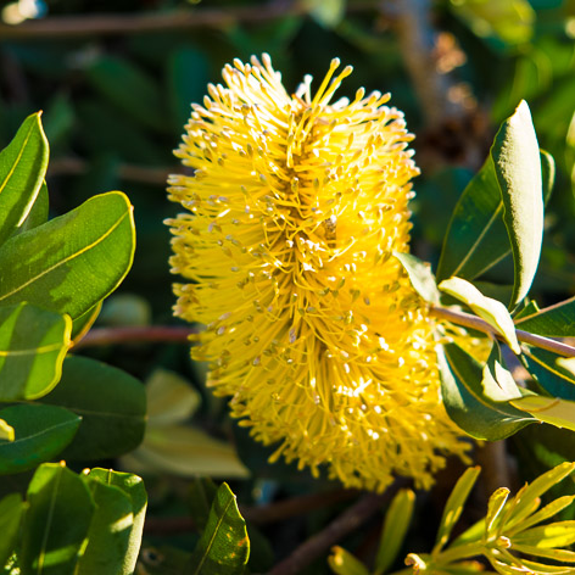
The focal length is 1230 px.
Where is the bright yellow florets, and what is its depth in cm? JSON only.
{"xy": [311, 275], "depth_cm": 37.0}
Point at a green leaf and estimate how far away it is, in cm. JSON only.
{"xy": [49, 264], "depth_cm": 33.4}
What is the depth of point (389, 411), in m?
0.378
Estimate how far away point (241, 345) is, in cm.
37.8
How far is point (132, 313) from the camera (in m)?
0.540
